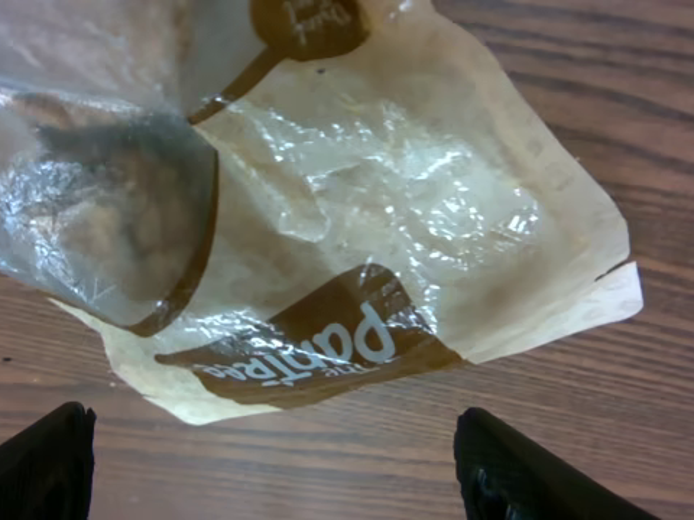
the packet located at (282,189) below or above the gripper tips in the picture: above
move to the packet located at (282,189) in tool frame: 0 cm to the left; 4 cm up; 2 cm forward
